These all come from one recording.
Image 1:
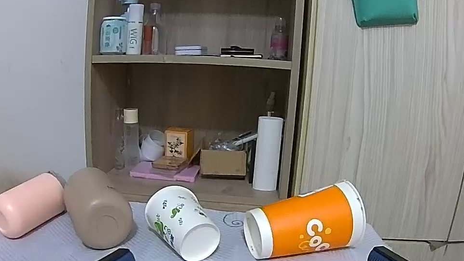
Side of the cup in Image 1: right.
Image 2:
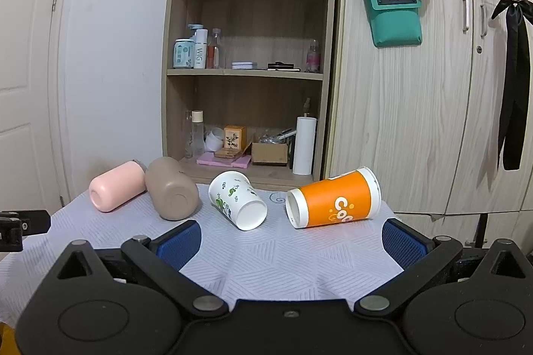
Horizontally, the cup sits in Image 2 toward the right.
